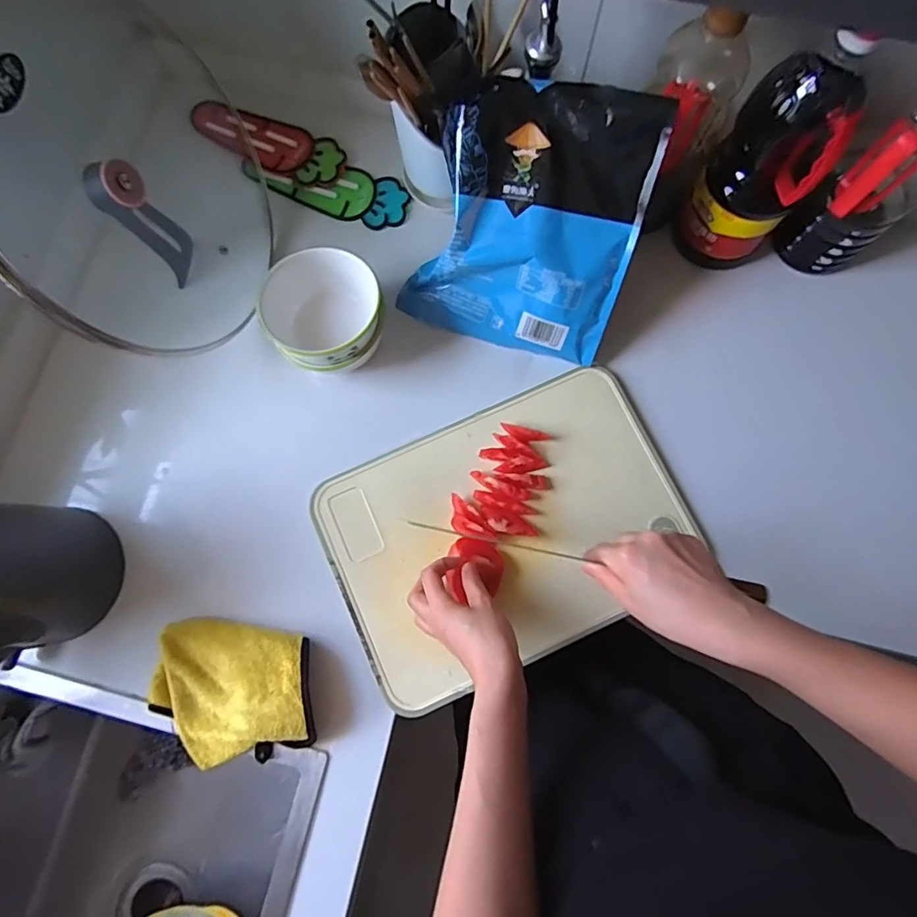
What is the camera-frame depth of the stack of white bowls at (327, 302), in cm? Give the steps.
Opposite edges: (256, 309), (383, 309)
Physical span parallel to the image plane ≈ 14.7 cm
Span in the image = 383 − 256 = 127 px
Focal length ≈ 520 px
Distance from the camera = focal length × physical span / span in the image = 520 × 14.7 / 127 = 60.2 cm
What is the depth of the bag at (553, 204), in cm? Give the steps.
Opposite edges: (570, 82), (500, 346)
Physical span parallel to the image plane ≈ 28.9 cm
Span in the image = √((570 − 500)² + (346 − 82)²) = 273 px
Distance from the camera = focal length × physical span / span in the image = 520 × 28.9 / 273 = 55.0 cm
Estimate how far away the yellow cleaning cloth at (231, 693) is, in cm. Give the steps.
Opposite edges: (147, 696), (308, 696)
Physical span parallel to the image plane ≈ 17.1 cm
Span in the image = 308 − 147 = 161 px
Distance from the camera = focal length × physical span / span in the image = 520 × 17.1 / 161 = 55.2 cm
